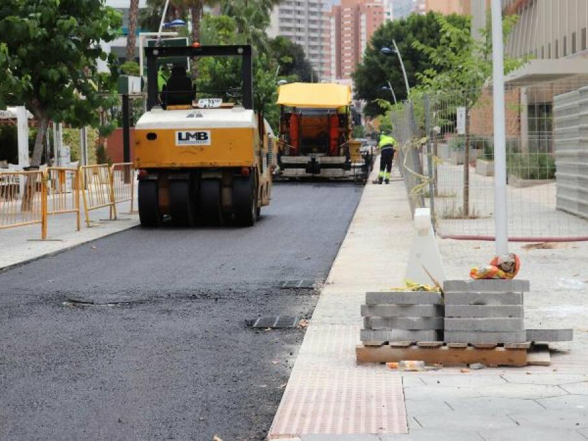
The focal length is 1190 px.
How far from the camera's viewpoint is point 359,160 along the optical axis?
4244 cm

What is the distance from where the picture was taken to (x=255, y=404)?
6969mm

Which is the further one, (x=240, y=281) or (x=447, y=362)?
(x=240, y=281)

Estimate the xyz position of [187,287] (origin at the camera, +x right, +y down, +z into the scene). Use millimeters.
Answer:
(-1113, 705, 12492)

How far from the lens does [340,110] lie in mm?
42021

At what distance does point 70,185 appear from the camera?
21439 mm

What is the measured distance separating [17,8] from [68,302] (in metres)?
11.7

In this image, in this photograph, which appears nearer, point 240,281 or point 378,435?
point 378,435

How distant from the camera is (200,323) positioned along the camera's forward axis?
1008cm

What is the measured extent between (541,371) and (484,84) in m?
17.5

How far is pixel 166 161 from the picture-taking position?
814 inches

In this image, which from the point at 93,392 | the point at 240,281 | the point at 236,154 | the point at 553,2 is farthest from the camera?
the point at 553,2

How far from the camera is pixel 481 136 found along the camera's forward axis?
2068cm

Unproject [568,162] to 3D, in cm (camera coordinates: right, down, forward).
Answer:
(487, -103, 2131)

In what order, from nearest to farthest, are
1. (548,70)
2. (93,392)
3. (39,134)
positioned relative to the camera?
(93,392)
(39,134)
(548,70)

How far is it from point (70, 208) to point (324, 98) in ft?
71.8

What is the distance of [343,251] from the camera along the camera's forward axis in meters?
15.9

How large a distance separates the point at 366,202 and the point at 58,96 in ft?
26.0

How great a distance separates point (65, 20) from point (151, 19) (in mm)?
38220

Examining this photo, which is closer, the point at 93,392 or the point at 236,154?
the point at 93,392

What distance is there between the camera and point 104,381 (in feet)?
25.2

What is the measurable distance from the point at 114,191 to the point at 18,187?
604cm

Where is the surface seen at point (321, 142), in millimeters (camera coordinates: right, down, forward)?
(982, -2774, 42287)
